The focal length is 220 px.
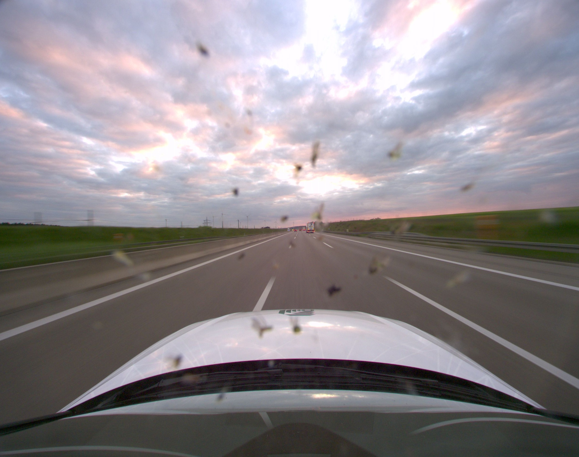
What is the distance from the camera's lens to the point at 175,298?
4.96 meters

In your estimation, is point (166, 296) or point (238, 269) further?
point (238, 269)

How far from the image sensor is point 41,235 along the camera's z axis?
24800 millimetres

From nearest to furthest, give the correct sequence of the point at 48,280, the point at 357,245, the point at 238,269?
the point at 48,280 < the point at 238,269 < the point at 357,245

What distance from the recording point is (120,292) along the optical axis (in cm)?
547

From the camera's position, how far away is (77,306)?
4.46 metres

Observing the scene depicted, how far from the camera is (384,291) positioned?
5.18m

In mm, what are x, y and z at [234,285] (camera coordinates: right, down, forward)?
(-1615, 1577, 5944)

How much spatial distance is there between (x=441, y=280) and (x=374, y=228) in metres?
37.1

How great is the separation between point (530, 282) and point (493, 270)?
1.76 meters

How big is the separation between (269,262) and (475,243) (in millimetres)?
11933

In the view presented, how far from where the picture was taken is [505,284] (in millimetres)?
5527

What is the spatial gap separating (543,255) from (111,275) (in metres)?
16.4

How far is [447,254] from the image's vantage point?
38.8 feet

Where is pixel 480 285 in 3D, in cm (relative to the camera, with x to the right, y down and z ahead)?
(474, 146, 550)

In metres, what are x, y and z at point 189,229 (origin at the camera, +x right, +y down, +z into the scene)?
(-28.81, 0.76, 60.05)

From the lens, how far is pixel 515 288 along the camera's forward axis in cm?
515

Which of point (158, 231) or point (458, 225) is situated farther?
point (158, 231)

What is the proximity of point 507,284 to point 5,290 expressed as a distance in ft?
36.5

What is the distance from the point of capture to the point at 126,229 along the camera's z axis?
1501 inches

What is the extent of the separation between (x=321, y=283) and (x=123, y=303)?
4634mm

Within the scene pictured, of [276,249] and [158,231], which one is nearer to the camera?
[276,249]

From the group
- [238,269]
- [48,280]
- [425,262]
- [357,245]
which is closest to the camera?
[48,280]
